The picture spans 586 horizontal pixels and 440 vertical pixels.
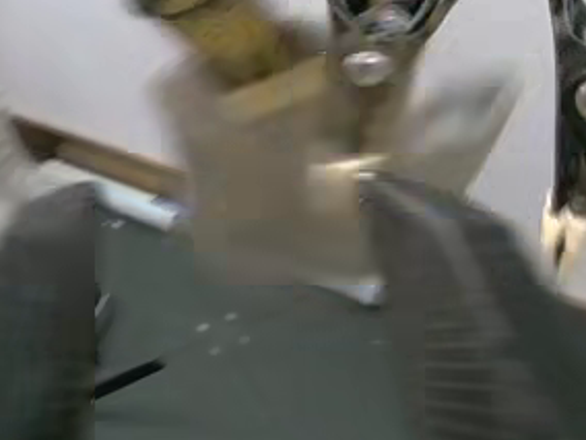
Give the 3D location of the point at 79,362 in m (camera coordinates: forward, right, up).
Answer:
(0.073, -0.019, -0.013)

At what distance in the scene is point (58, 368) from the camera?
69 millimetres

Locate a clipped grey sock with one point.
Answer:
[296,141]

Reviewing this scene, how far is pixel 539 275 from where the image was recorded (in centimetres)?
8.4

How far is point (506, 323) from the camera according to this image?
75 millimetres

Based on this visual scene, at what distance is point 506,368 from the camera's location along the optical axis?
72 mm

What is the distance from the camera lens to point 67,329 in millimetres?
73

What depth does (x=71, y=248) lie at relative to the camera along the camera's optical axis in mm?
83

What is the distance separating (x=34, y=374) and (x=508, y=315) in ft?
0.14

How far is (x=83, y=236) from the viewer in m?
0.09

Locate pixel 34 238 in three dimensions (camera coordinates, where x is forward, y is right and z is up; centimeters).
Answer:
(8.3, -2.7, -0.2)

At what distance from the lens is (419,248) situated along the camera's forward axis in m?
0.09
